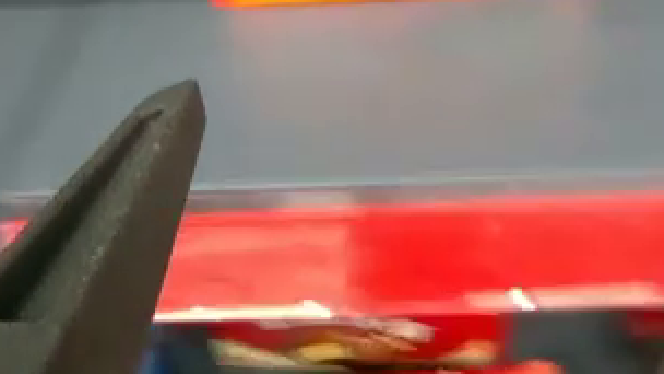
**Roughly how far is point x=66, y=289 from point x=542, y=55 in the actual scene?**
255 mm

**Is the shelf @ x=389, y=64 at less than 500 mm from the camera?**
Yes

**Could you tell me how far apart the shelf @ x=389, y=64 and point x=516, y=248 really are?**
99 mm

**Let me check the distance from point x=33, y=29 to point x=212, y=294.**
164 mm

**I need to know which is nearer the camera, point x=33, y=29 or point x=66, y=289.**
Point x=66, y=289

